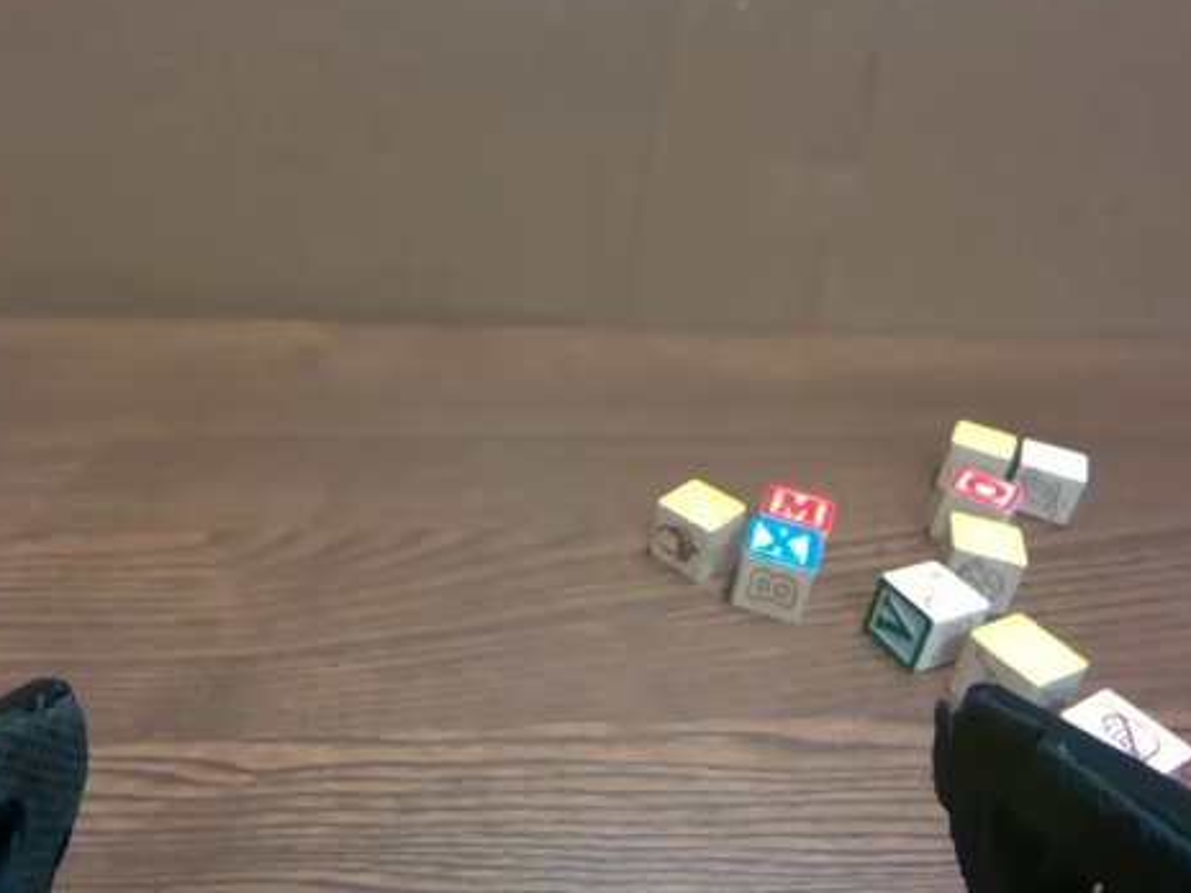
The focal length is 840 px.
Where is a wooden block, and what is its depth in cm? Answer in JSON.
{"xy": [927, 609], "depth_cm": 32.6}
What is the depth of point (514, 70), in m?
0.531
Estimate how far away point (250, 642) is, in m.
0.328
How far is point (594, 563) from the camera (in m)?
0.382
